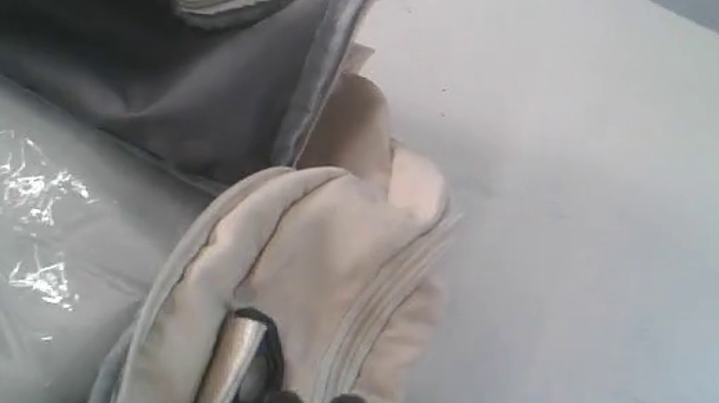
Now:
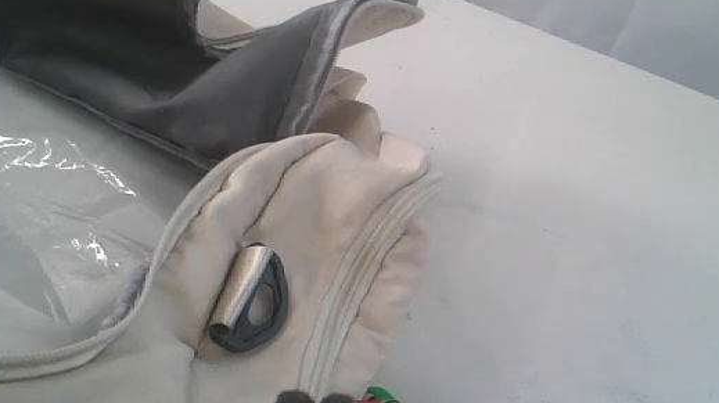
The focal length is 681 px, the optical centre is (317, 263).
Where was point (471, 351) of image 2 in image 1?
[477, 359]
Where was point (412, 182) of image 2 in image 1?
[427, 232]
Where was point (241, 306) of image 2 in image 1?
[231, 397]
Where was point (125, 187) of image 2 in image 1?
[97, 201]
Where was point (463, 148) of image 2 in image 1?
[475, 116]
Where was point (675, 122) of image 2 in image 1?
[708, 80]
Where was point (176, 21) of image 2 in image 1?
[149, 4]
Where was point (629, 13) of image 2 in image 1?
out of view
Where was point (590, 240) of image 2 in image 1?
[609, 226]
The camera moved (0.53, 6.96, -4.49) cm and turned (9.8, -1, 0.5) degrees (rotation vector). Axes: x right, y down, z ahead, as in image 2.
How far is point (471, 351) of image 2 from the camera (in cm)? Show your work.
Same point in image 1: (477, 359)
Lens distortion: small
With the camera's turn undone = (477, 359) rotated by (-9.8, 1, -0.5) degrees = (498, 481)
Parallax in y = 481 - 351 = 130 px
Pixels from centre = 481 - 263 = 218 px
Depth = (focal length * move down - pixels from centre * move ahead) / parallax = (681 * 6.96 - 218 * (-4.49)) / 130 = (4739.76 - (-978.82)) / 130 = 5718.58 / 130 = 44.0 cm
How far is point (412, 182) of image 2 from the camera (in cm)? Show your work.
Same point in image 1: (427, 232)
Lens distortion: small
With the camera's turn undone = (427, 232) rotated by (-9.8, 1, -0.5) degrees = (440, 348)
Parallax in y = 348 - 182 = 166 px
Pixels from centre = 348 - 263 = 85 px
Depth = (focal length * move down - pixels from centre * move ahead) / parallax = (681 * 6.96 - 85 * (-4.49)) / 166 = (4739.76 - (-381.65)) / 166 = 5121.41 / 166 = 30.9 cm
